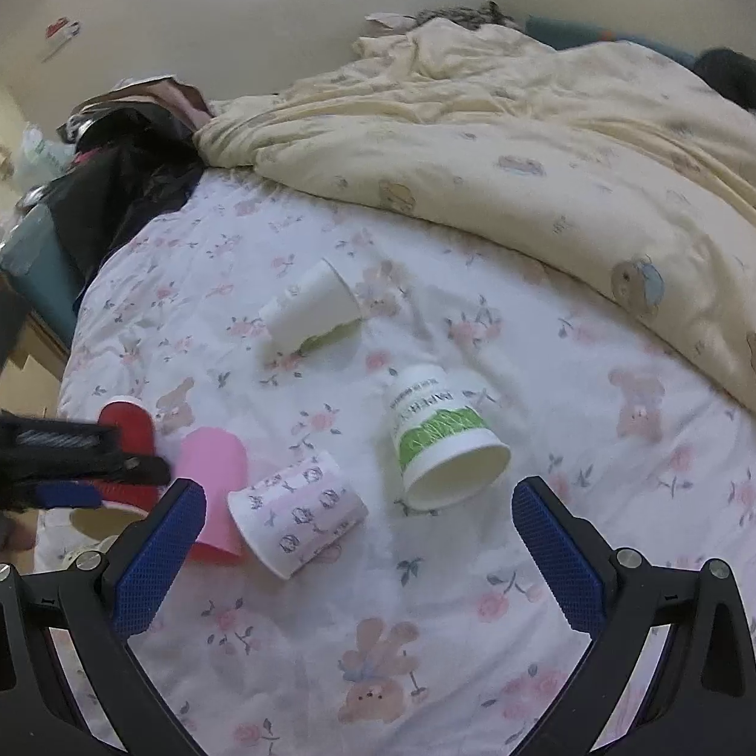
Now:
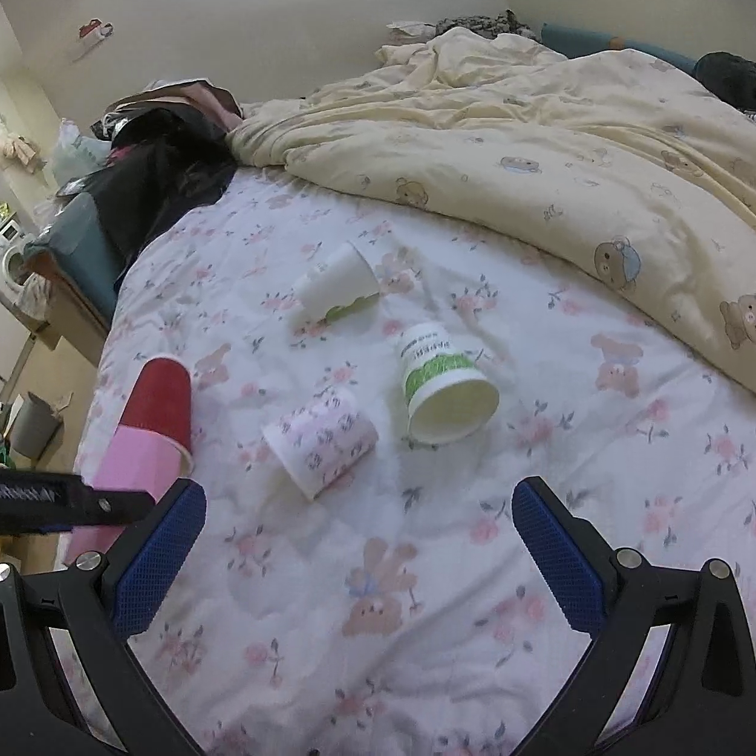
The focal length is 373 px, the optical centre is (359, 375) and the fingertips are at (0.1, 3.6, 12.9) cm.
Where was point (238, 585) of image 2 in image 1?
[221, 662]
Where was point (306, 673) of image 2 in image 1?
[304, 754]
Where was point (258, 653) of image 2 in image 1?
[250, 732]
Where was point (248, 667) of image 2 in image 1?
[241, 746]
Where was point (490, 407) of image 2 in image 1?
[498, 468]
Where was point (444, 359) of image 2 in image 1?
[446, 418]
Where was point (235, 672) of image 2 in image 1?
[227, 750]
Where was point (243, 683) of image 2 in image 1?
out of view
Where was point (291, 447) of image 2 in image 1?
[261, 527]
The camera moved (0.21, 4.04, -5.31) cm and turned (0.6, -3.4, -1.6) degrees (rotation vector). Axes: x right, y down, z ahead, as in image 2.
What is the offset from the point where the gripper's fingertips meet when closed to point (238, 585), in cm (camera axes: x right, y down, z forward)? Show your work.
Match in image 1: (221, 662)
Lens distortion: too large to triangulate
Depth ~ 25.6 cm
Right of the camera ~ -9.8 cm
Down from the camera ~ 17.0 cm
Offset = (right, down, depth) - fingertips = (-9.8, 17.0, 25.6) - (0.1, 3.6, 12.9) = (-9.9, 13.4, 12.7) cm
Is that point where the fingertips would close? no
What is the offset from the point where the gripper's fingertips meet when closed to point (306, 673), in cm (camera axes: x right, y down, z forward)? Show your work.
Match in image 1: (304, 754)
Lens distortion: too large to triangulate
Depth ~ 19.5 cm
Right of the camera ~ -3.6 cm
Down from the camera ~ 20.6 cm
Offset = (right, down, depth) - fingertips = (-3.6, 20.6, 19.5) - (0.1, 3.6, 12.9) = (-3.7, 17.0, 6.6) cm
Is that point where the fingertips would close? no
